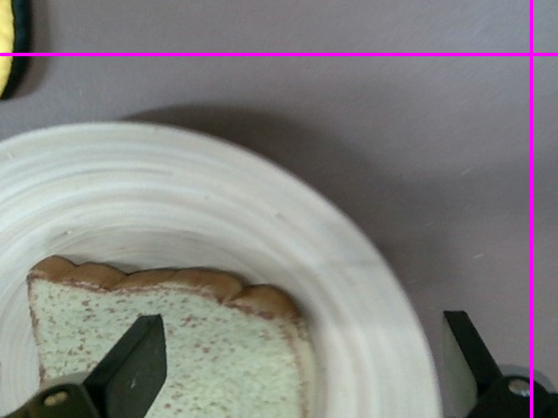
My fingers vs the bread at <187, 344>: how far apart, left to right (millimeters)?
63 mm to the left

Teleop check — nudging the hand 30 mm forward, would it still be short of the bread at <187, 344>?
yes

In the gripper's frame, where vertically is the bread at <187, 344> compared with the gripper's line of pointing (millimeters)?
47 mm down

